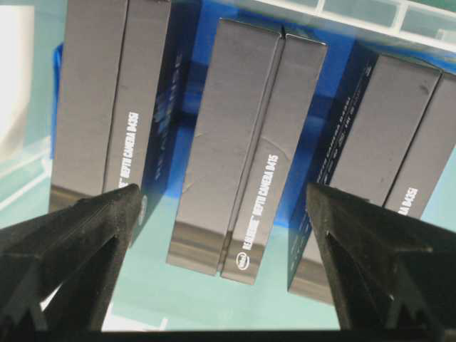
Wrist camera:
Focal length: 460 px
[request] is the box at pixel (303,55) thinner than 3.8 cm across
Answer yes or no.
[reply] Yes
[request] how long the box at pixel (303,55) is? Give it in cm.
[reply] 14.1 cm
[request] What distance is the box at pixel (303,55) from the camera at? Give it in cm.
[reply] 22.2 cm
